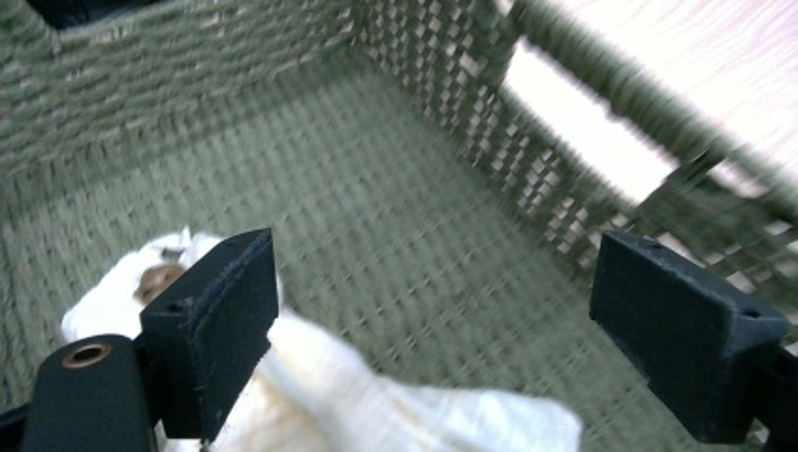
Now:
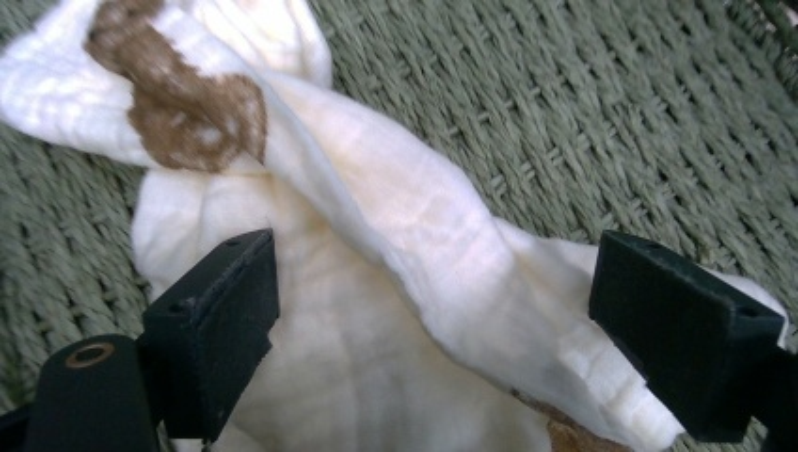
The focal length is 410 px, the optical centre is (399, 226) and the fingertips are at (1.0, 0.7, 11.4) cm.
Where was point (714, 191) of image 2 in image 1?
[526, 342]
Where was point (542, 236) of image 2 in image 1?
[422, 385]
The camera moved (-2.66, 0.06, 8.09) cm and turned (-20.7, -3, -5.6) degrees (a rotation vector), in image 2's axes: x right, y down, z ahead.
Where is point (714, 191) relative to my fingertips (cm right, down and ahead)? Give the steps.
Same point in image 1: (526, 342)
Lens distortion: small
Without the rotation = (526, 342) rotated by (20.7, 3, 5.6) degrees = (540, 204)
Disparity in x = 540 - 714 = -174 px
Pixels from centre = 540 - 399 = 141 px
Depth = (focal length * move right - pixels from centre * move ahead) / disparity = (410 * (-2.66) - 141 * 8.09) / (-174) = (-1090.6 - 1140.69) / (-174) = -2231.29 / (-174) = 12.8 cm
Right of the camera ~ 10.0 cm
Down from the camera ~ -1.1 cm
From the fingertips = (right, down, depth) - fingertips = (10.0, -1.1, 12.8) - (1.0, 0.7, 11.4) = (9.0, -1.8, 1.4) cm
Would the fingertips close on that exact spot? no
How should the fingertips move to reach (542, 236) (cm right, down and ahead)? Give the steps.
Same point in image 1: (422, 385)
Lens distortion: small
Without the rotation = (422, 385) rotated by (20.7, 3, 5.6) degrees = (434, 232)
Disparity in x = 434 - 542 = -108 px
Pixels from centre = 434 - 399 = 35 px
Depth = (focal length * move right - pixels from centre * move ahead) / disparity = (410 * (-2.66) - 35 * 8.09) / (-108) = (-1090.6 - 283.15) / (-108) = -1373.75 / (-108) = 12.7 cm
Right of the camera = (x - centre x) * depth / focal length = (542 - 399) * 12.7 / 410 = 4.4 cm
Down from the camera = (y - centre y) * depth / focal length = (236 - 226) * 12.7 / 410 = 0.3 cm
From the fingertips = (right, down, depth) - fingertips = (4.4, 0.3, 12.7) - (1.0, 0.7, 11.4) = (3.4, -0.4, 1.3) cm
Would the fingertips close on that exact spot? maybe
